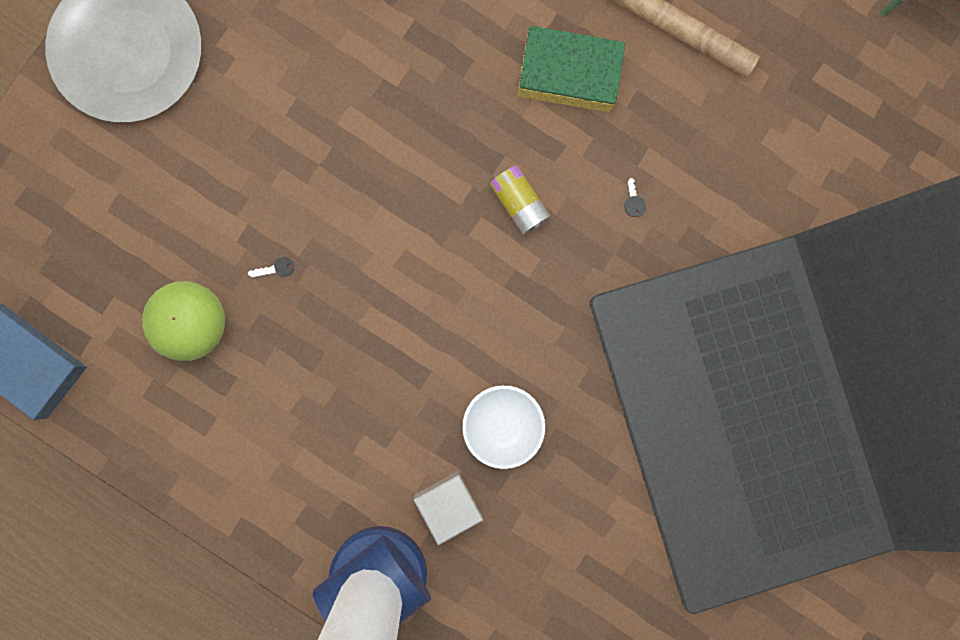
Input: Tell me the distance from the camera to the key near column 634, row 202. Give it in inches. Just the number.
Output: 40
Input: Tell me the distance from the camera to the bowl near column 503, row 427. Give it in inches. Just the number.
Output: 39
Input: Tell me the distance from the camera to the battery near column 519, row 200. Give it in inches. Just the number.
Output: 38
Input: Tell me the distance from the camera to the sponge near column 571, row 69. Give it in inches. Just the number.
Output: 39
Input: Tell me the distance from the camera to the surface at column 227, row 620. Give it in inches. Just the number.
Output: 70
Input: Tell me the distance from the camera to the surface at column 12, row 70. Give it in inches. Just the number.
Output: 72
Input: How far does the surface at column 351, row 531 lie from the point of view of this shot in inches? Just the number.
Output: 39
